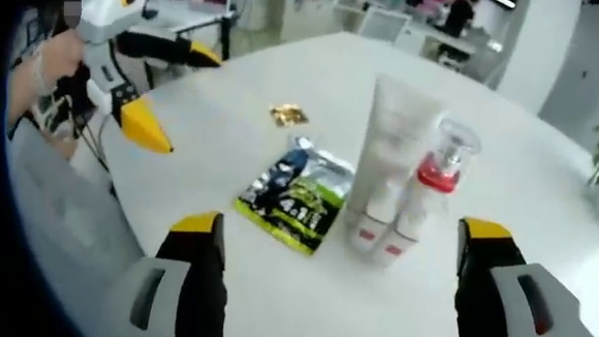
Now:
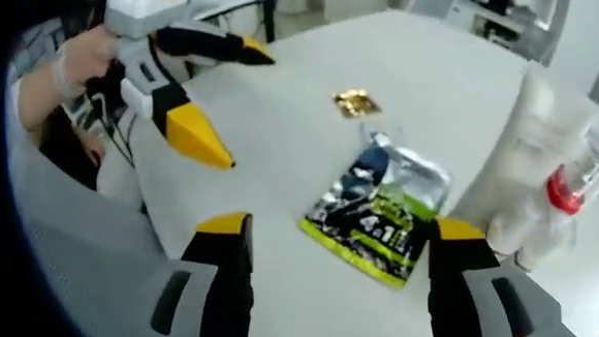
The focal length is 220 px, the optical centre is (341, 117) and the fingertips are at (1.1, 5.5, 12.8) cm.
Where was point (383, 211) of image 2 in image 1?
[299, 196]
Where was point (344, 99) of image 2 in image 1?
[279, 112]
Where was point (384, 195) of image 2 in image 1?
[301, 185]
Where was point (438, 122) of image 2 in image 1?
[357, 131]
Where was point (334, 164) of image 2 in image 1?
[263, 160]
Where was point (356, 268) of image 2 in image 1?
[276, 238]
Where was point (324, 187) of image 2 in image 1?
[254, 177]
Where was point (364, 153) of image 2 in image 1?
[288, 153]
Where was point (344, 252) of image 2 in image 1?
[266, 226]
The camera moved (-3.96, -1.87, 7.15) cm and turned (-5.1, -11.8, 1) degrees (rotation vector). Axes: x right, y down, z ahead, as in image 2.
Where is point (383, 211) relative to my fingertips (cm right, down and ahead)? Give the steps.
Same point in image 1: (299, 196)
Lens distortion: too large to triangulate
Depth ~ 21.1 cm
Right of the camera ~ 4.4 cm
Down from the camera ~ 9.7 cm
From the fingertips = (right, down, depth) - fingertips = (4.4, 9.7, 21.1) - (1.1, 5.5, 12.8) = (3.3, 4.2, 8.3) cm
If I closed now, would that point be between the fingertips? no
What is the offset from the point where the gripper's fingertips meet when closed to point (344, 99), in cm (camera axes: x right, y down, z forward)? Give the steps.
Same point in image 1: (279, 112)
Lens distortion: too large to triangulate
Depth ~ 36.5 cm
Right of the camera = (x - centre x) * depth / focal length = (344 - 341) * 36.5 / 220 = 0.5 cm
Down from the camera = (y - centre y) * depth / focal length = (99 - 117) * 36.5 / 220 = -3.0 cm
From the fingertips = (right, down, depth) - fingertips = (0.5, -3.0, 36.5) - (1.1, 5.5, 12.8) = (-0.6, -8.5, 23.7) cm
If I closed now, would that point be between the fingertips? no
